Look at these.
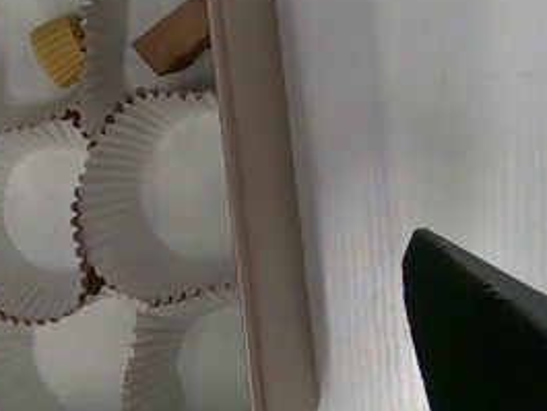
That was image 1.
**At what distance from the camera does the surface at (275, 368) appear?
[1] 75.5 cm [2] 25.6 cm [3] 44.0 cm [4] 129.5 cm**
2

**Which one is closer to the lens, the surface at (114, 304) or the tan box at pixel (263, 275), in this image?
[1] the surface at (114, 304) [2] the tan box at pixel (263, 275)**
2

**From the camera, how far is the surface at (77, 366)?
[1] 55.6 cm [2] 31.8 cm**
2

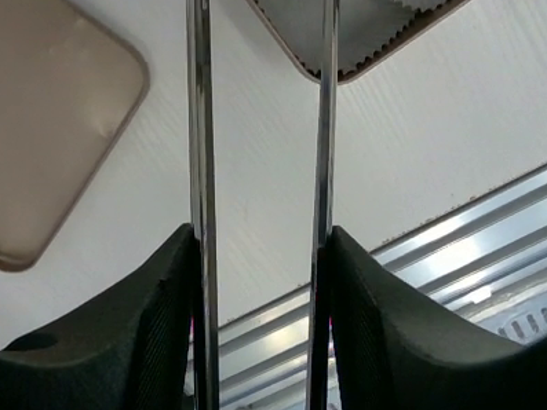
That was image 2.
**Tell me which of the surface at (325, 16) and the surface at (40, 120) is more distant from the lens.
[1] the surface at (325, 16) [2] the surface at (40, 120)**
2

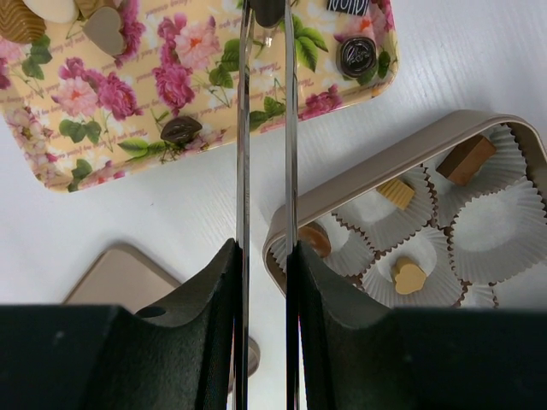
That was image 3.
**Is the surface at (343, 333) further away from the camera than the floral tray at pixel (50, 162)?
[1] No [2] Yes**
1

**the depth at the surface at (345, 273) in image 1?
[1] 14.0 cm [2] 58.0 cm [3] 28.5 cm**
3

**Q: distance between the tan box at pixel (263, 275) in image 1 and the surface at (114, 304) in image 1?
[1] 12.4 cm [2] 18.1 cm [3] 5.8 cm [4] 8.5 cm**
4

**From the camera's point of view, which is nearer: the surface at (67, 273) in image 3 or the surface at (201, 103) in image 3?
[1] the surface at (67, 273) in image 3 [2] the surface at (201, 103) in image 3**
2

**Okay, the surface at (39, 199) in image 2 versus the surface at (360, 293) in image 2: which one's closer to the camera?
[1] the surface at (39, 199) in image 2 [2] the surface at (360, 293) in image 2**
2

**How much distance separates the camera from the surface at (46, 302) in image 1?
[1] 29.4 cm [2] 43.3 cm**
1

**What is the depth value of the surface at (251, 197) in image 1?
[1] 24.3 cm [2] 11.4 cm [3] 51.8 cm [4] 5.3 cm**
1

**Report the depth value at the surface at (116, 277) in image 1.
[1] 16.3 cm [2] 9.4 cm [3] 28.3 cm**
3

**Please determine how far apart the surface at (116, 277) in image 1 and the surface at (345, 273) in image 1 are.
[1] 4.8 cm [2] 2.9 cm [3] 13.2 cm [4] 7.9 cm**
4

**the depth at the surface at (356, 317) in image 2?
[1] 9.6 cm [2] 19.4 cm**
1

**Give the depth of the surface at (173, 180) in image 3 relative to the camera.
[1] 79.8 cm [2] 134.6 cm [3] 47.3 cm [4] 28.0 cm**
4

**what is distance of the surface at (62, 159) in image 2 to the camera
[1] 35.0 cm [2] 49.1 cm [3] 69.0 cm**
1

